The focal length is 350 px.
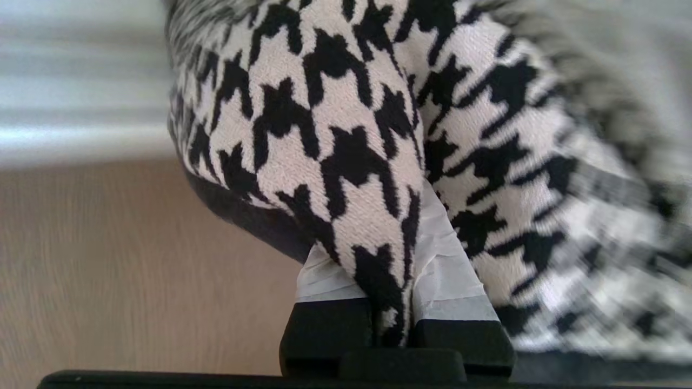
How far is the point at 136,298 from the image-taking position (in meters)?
0.372

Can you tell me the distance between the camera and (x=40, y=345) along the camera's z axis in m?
0.335

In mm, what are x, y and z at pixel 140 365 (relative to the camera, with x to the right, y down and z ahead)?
(-222, 180, 374)

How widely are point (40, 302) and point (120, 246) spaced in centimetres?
8.2

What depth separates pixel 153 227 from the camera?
1.241 ft

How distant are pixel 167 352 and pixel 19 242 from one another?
179 millimetres

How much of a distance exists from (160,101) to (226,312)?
245mm

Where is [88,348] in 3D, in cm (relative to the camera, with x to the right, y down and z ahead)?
(-26.2, 15.2, 35.2)

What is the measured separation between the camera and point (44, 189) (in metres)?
0.334

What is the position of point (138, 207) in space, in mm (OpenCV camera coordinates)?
(-221, 9, 371)

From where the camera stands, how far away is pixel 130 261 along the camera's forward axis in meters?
0.369

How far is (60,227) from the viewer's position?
1.119ft

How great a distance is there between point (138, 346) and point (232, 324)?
98mm

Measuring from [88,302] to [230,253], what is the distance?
0.145m

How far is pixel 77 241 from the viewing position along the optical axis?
347 millimetres

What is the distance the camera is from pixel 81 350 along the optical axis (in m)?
0.350

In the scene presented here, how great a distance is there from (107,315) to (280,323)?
0.188 m

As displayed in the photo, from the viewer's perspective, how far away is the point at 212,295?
16.06 inches
